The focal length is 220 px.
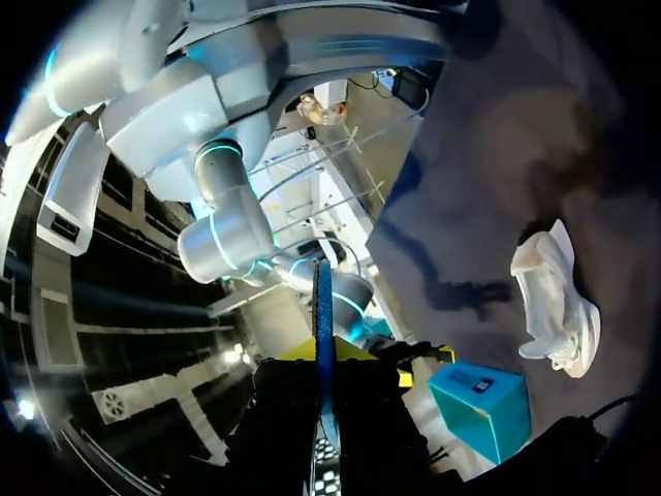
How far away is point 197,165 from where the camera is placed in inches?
16.36

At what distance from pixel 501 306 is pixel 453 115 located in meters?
0.416

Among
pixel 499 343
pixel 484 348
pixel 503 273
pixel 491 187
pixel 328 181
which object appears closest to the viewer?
pixel 491 187

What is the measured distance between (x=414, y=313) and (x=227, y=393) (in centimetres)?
738.5

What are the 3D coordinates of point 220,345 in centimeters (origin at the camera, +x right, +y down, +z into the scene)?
(-379.9, 324.2, 650.2)

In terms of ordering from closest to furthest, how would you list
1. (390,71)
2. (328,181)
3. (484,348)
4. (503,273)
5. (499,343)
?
(503,273), (499,343), (484,348), (390,71), (328,181)

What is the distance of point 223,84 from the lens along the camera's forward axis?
252mm

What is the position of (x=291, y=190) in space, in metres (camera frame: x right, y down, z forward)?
(-0.665, -1.119, 3.771)

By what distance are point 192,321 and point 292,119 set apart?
6357 millimetres

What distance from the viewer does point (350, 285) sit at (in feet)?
1.777

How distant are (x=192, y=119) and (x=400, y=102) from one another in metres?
1.470

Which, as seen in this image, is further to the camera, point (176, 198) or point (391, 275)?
point (391, 275)

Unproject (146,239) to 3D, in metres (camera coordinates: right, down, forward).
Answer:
(-5.564, -0.424, 4.924)

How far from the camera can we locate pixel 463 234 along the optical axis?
42.8 cm

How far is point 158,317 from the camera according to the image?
4.358m

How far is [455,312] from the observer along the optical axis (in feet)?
1.850

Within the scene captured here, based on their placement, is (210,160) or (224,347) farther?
(224,347)

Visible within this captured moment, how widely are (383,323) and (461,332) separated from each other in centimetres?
100.7

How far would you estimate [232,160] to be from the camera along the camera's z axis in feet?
1.401

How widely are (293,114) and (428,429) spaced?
7.449 m

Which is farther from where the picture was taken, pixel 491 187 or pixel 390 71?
pixel 390 71

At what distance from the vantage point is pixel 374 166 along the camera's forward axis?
6.768ft

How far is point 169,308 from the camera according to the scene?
4.978 meters
